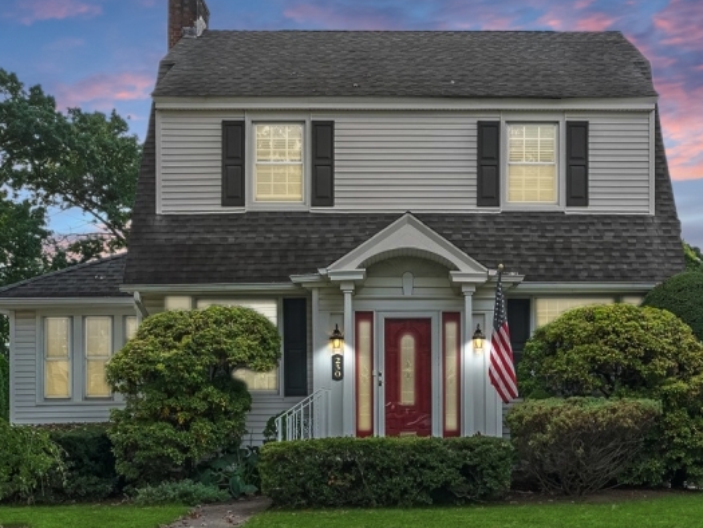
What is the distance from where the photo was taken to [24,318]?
22407 millimetres

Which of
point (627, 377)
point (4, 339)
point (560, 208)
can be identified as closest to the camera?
point (627, 377)

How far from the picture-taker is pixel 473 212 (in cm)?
1994

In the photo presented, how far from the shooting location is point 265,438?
1799cm

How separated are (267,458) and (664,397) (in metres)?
5.54

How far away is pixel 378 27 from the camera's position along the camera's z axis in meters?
24.2

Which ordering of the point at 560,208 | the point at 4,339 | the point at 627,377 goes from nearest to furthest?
the point at 627,377 → the point at 560,208 → the point at 4,339

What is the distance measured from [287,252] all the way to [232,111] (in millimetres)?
2625

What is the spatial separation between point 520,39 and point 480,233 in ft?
16.7

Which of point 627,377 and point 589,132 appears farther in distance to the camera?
point 589,132

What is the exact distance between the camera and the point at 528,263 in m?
19.2

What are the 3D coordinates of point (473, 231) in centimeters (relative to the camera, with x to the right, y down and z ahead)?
(202, -54, 1968)

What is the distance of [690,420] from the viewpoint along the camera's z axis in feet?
53.1

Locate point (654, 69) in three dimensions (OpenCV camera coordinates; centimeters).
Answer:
(638, -411, 2490)

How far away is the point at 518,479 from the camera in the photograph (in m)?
17.0

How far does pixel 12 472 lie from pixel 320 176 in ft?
23.8

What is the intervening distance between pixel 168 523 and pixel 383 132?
8486 mm

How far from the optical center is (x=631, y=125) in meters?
19.9

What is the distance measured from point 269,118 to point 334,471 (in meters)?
7.21

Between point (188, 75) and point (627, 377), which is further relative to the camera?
point (188, 75)

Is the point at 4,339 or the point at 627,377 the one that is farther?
the point at 4,339

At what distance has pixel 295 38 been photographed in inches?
913

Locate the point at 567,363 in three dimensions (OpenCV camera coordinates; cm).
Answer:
(306, 141, 1671)
